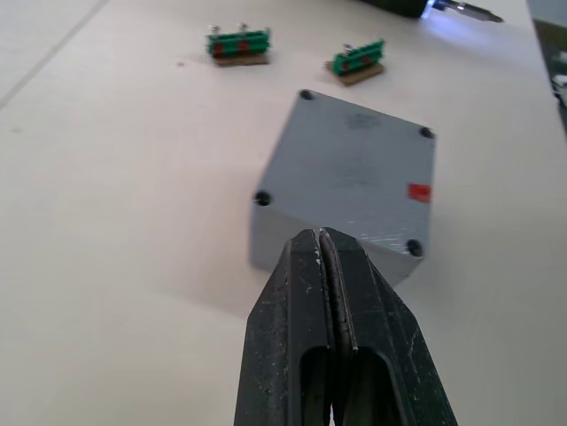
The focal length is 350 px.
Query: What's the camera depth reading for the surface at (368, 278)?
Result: 6.9 cm.
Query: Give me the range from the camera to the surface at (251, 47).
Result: 24.1 cm.
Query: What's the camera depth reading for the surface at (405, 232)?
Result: 12.4 cm.
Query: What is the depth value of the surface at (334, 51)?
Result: 26.6 cm.
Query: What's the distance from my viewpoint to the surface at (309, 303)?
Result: 6.4 cm.
